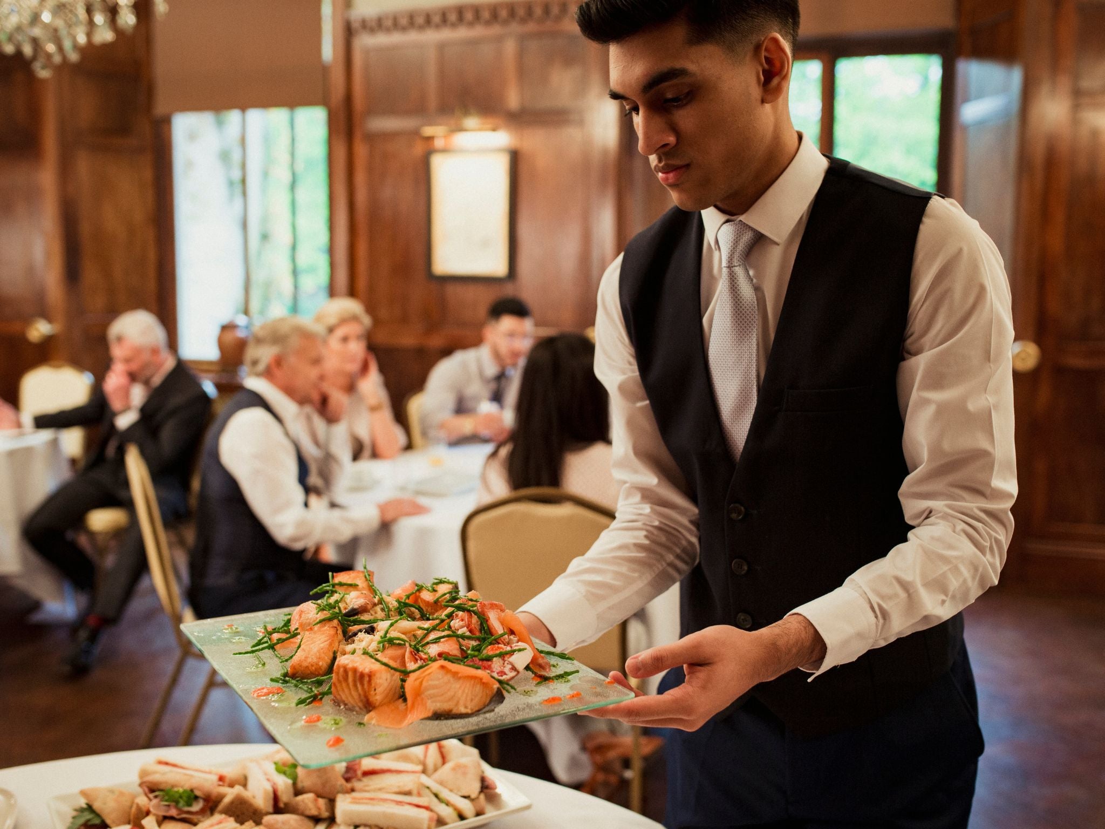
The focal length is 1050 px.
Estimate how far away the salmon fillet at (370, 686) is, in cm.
99.7
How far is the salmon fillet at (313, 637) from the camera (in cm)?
106.1
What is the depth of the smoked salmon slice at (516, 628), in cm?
114.7
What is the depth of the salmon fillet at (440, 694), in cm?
97.6
